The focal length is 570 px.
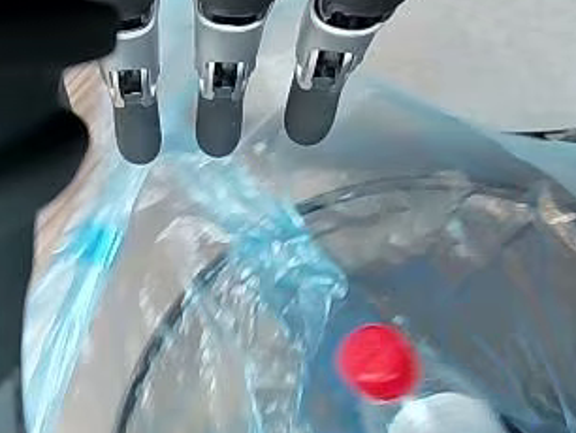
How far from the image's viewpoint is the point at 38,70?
0.056 metres

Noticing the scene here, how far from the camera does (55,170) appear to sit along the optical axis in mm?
60

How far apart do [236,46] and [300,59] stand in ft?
0.059

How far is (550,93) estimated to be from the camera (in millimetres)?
314

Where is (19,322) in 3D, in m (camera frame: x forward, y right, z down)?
(0.066, -0.033, 0.013)

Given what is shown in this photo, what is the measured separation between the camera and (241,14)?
11.2 cm

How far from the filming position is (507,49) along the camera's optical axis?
0.955 ft

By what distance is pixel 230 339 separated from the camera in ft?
1.004

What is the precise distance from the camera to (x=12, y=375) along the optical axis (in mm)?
67

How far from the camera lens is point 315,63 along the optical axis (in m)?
0.149

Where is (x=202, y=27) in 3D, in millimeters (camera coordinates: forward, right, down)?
(136, -21, -46)

